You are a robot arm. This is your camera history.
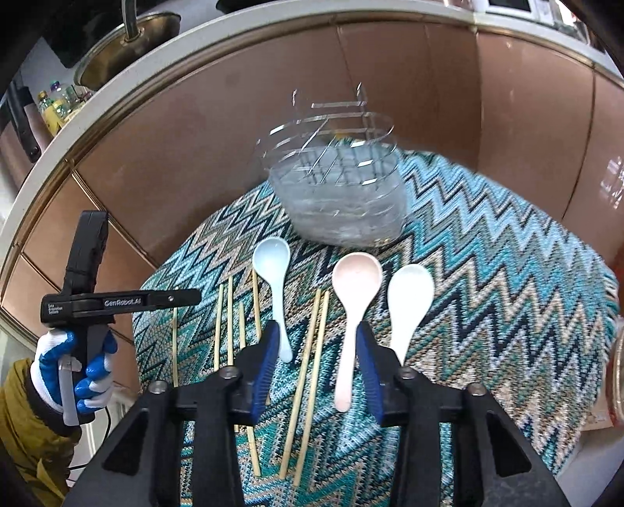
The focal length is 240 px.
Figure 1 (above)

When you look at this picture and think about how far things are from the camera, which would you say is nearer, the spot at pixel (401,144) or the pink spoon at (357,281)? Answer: the pink spoon at (357,281)
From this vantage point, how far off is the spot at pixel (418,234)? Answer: 26.7cm
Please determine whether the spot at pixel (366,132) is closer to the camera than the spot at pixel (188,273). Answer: no
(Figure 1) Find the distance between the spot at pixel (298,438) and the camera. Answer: 16.7cm
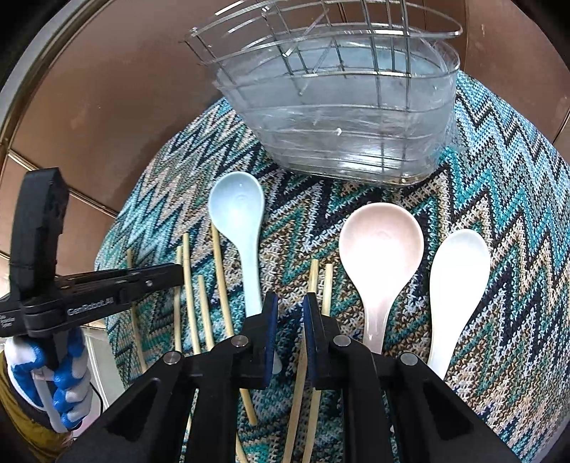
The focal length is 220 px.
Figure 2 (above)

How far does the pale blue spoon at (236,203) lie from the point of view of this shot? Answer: 16.4cm
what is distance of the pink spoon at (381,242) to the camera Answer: 11.8cm
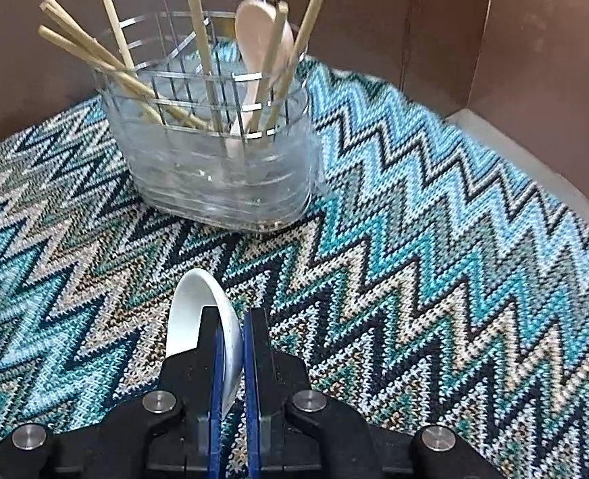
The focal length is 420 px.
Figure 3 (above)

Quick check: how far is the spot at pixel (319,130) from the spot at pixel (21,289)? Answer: 29.0cm
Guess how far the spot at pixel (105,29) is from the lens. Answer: 38.9cm
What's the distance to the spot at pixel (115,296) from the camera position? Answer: 26.5cm
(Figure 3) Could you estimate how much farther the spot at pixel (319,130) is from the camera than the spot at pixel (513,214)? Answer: 6.2cm
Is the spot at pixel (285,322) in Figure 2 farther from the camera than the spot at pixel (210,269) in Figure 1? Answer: no
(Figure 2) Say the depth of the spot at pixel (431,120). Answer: 8.1cm
